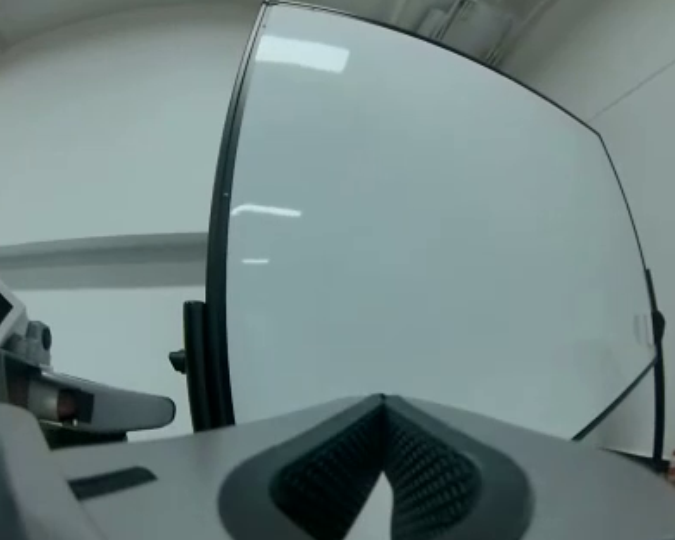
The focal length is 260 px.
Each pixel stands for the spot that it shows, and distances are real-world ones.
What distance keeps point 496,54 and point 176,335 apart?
269.4cm

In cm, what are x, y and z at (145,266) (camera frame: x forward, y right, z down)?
(88.3, -70.5, -1.0)

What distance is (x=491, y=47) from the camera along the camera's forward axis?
144.0 cm

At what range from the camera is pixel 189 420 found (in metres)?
0.812

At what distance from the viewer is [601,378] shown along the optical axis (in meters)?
0.405

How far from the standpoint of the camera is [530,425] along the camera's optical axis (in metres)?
0.324

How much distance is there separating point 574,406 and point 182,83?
67.53 inches

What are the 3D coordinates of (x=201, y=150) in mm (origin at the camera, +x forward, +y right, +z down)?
(912, -528, -441)

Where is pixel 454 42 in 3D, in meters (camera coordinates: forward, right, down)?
(1.448, 0.810, -1.741)

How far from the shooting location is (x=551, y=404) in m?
0.345

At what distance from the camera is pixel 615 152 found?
2.836ft

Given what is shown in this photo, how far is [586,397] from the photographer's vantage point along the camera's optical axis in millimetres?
375

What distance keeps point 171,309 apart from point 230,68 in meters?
1.076

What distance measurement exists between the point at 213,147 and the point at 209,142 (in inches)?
1.18

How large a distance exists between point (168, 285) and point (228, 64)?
1.017 metres

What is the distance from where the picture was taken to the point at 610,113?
2.745 feet

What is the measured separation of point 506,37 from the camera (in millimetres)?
1290
